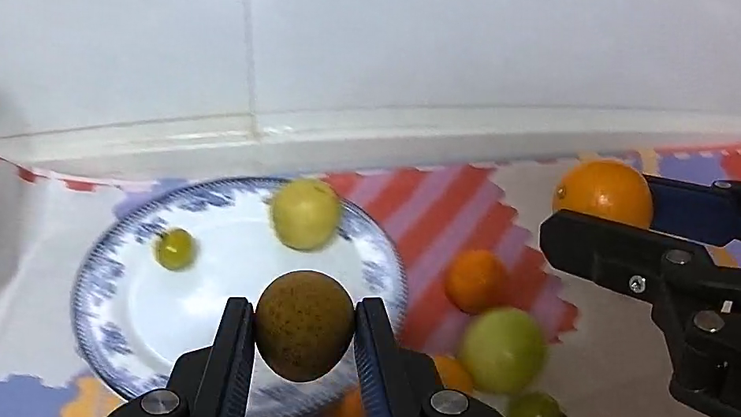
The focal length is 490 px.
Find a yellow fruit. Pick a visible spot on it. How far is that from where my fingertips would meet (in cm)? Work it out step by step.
Where the fingertips would meet: at (302, 315), depth ≈ 13.1 cm
Yellow fruit: at (306, 215), depth ≈ 31.9 cm
Forward = object depth - fingertip depth = 31.9 - 13.1 = 18.8 cm
Right of the fingertips ≈ 0.2 cm
Down from the fingertips ≈ -1.7 cm
Distance = sqrt(forward^2 + right^2 + down^2) = sqrt(18.8^2 + 0.2^2 + (-1.7)^2) = 18.9 cm
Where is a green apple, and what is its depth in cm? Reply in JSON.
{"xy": [505, 349], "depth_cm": 22.2}
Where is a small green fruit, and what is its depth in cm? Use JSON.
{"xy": [537, 411], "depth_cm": 20.8}
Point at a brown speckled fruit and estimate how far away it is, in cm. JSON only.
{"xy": [306, 324], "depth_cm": 11.1}
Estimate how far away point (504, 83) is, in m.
0.395
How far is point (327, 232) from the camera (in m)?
0.328
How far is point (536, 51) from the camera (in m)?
0.377
